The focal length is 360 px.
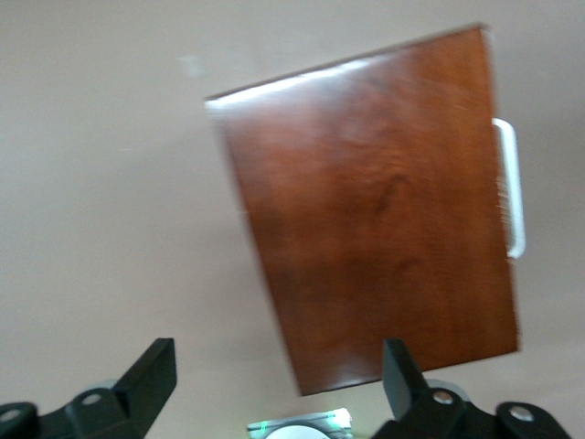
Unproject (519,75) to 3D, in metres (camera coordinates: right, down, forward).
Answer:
(0.323, -0.213, 0.506)

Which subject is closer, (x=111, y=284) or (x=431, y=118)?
(x=431, y=118)

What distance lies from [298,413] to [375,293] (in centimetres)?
42.7

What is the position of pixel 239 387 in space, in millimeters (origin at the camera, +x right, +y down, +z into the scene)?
(-103, 305, 656)

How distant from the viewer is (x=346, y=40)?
49.9cm

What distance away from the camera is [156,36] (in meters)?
0.499

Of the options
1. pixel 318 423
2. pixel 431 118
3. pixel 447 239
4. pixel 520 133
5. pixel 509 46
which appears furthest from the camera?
pixel 318 423

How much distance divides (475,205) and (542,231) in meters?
0.314

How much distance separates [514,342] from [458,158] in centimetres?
21.9

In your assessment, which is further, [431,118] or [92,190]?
[92,190]

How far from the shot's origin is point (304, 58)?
506 millimetres

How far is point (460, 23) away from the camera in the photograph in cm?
48.9

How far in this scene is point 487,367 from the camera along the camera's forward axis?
63.8 centimetres

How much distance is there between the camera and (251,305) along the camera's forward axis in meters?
0.611

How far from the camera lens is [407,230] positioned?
1.169 feet

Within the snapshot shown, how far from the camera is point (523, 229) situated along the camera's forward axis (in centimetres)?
56.3

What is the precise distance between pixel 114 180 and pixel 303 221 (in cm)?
36.1

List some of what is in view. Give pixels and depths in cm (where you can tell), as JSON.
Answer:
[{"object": "box lid", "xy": [374, 210], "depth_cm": 35.2}, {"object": "white handle", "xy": [511, 188]}]
